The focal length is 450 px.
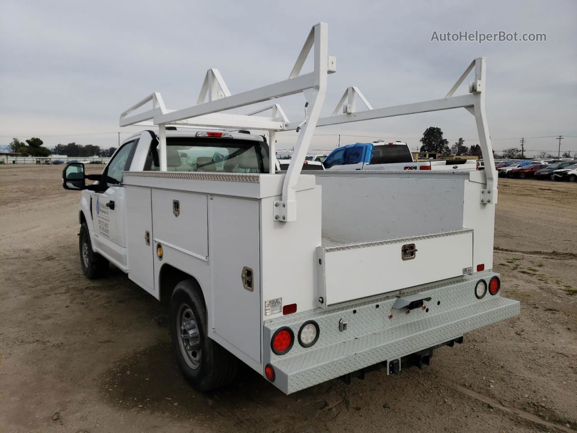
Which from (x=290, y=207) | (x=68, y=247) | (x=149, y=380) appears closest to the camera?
(x=290, y=207)

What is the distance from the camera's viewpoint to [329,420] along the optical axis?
313 cm

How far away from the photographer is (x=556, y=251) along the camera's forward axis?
8.48 metres

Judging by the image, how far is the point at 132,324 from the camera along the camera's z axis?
4984mm

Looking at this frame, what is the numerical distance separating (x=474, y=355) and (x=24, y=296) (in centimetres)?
559

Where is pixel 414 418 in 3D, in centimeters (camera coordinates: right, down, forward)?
(90, 144, 317)

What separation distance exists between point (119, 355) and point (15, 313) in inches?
78.5

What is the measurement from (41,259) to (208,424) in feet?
21.1

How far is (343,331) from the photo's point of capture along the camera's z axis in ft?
8.91

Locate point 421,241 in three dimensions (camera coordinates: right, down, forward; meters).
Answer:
(0.93, 0.17, 3.13)

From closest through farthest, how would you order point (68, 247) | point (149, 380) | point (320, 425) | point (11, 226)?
point (320, 425) < point (149, 380) < point (68, 247) < point (11, 226)

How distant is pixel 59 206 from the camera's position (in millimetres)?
16578

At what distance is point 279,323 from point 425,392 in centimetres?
176

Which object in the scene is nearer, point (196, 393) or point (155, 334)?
point (196, 393)

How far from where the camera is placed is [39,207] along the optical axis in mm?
16234

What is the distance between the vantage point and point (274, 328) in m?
2.44

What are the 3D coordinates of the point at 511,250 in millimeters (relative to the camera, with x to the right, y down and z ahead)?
(4374, 659, 8734)

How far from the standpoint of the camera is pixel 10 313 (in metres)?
5.33

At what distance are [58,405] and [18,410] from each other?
273 mm

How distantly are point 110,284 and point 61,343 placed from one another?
6.69 feet

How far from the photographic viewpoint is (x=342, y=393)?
11.5 feet

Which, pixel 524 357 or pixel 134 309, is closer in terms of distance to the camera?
pixel 524 357

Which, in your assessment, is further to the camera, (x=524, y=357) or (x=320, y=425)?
(x=524, y=357)
